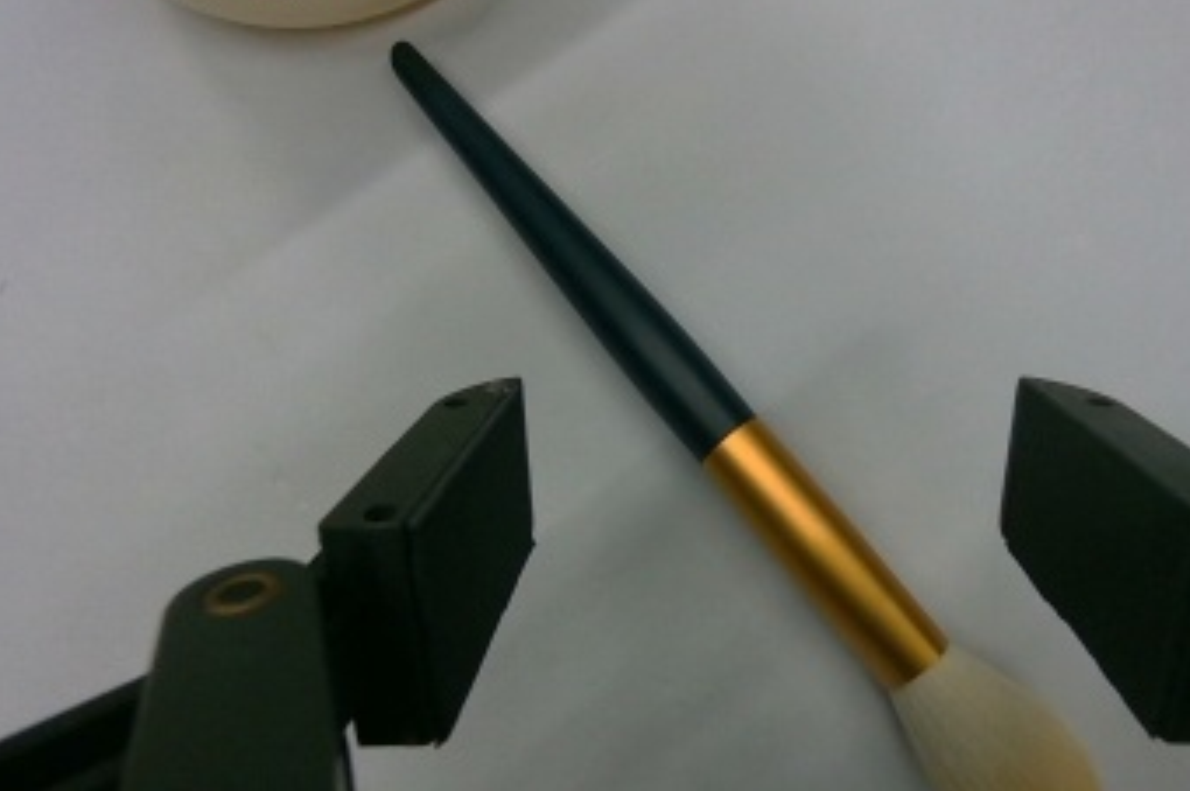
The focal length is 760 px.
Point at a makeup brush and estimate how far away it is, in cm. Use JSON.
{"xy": [995, 747], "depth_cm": 11.2}
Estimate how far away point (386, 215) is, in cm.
14.8
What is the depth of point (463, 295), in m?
0.143
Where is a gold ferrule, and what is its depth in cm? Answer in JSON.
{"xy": [894, 635], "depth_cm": 11.7}
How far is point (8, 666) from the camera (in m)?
0.130
